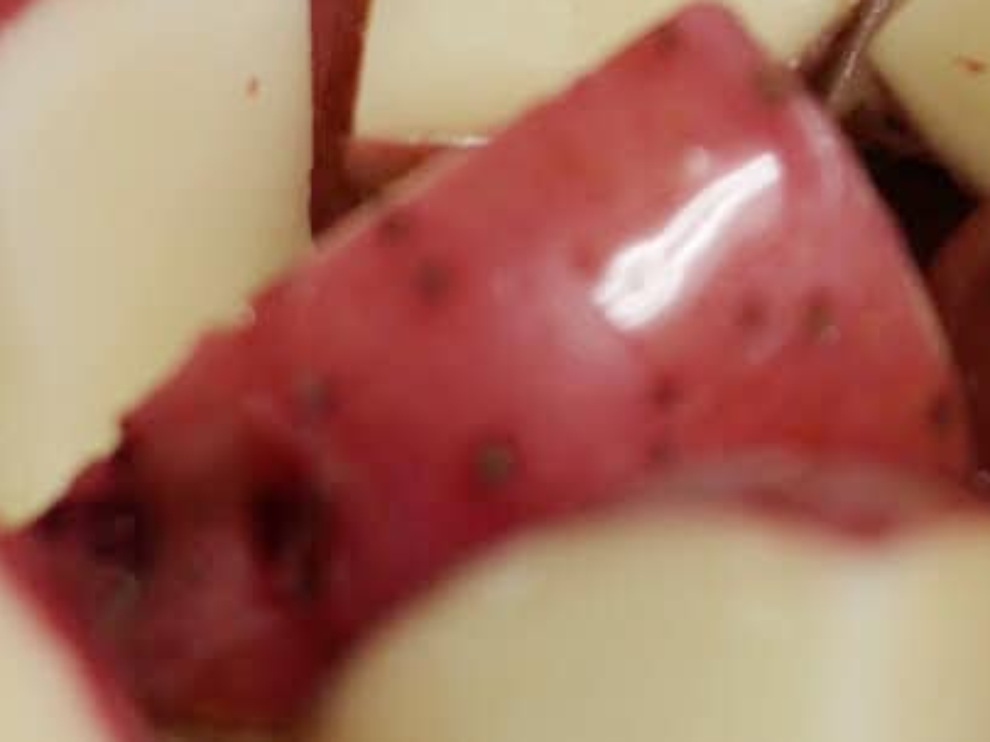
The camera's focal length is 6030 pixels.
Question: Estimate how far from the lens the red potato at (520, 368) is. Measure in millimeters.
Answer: 250 millimeters.

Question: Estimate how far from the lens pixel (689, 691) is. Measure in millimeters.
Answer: 235 millimeters.

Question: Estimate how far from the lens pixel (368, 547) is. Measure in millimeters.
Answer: 253 millimeters.

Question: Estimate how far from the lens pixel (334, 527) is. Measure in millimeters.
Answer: 254 millimeters.

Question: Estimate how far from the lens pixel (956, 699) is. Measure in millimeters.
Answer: 237 millimeters.

